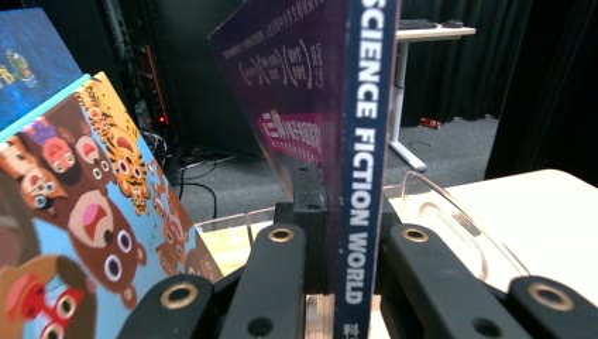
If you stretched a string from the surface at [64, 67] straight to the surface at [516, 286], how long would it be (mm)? about 225 millimeters
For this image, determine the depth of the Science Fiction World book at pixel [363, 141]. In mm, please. about 54 millimeters
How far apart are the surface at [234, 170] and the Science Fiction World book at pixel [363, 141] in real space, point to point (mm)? about 1837 millimeters
